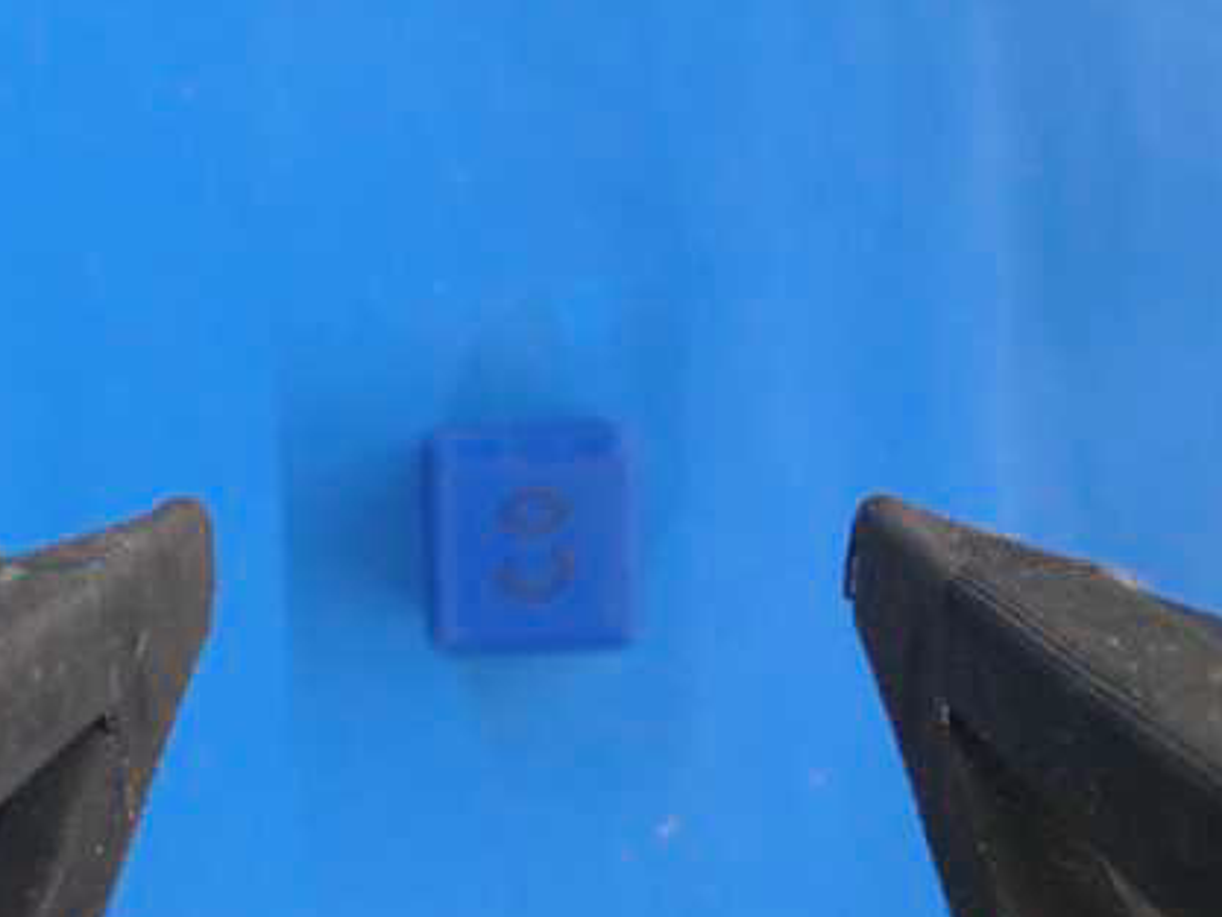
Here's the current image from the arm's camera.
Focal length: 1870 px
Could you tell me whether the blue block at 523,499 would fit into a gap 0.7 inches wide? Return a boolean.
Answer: False
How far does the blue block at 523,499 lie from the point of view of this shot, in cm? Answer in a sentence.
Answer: The blue block at 523,499 has a depth from the camera of 32.4 centimeters.
